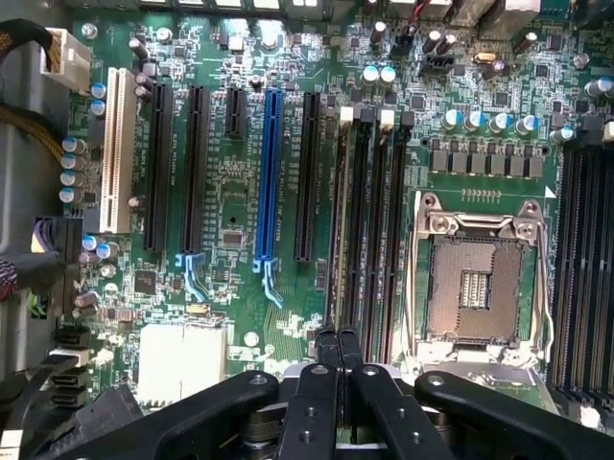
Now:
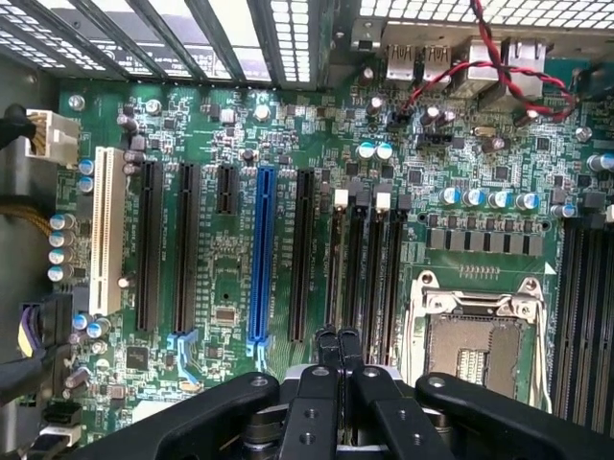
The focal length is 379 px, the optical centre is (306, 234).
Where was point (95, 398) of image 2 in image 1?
[103, 322]
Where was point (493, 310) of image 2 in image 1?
[495, 231]
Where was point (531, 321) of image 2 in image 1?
[532, 243]
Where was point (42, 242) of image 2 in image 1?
[54, 167]
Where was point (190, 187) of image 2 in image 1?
[200, 108]
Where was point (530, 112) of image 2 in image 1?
[528, 35]
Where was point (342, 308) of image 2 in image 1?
[347, 230]
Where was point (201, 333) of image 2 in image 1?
[209, 256]
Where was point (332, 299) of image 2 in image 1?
[337, 222]
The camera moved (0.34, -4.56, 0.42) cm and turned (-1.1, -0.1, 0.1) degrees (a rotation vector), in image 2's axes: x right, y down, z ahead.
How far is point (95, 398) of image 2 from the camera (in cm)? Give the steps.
Same point in image 1: (103, 322)
Lens distortion: small
Without the rotation = (103, 322) rotated by (1.1, 0.1, -0.1) degrees = (105, 315)
Shift in y = 315 - 398 = -83 px
Pixels from centre = 315 - 234 = 81 px
Depth = (focal length * move down - pixels from centre * move ahead) / shift = (379 * (-4.56) - 81 * 0.42) / (-83) = (-1728.24 - 34.02) / (-83) = -1762.26 / (-83) = 21.2 cm
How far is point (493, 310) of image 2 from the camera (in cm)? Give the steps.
Same point in image 1: (495, 231)
Lens distortion: small
Without the rotation = (495, 231) rotated by (1.1, 0.1, -0.1) degrees = (496, 223)
Shift in y = 223 - 310 = -87 px
Pixels from centre = 223 - 234 = -11 px
Depth = (focal length * move down - pixels from centre * move ahead) / shift = (379 * (-4.56) - (-11) * 0.42) / (-87) = (-1728.24 - (-4.62)) / (-87) = -1723.62 / (-87) = 19.8 cm
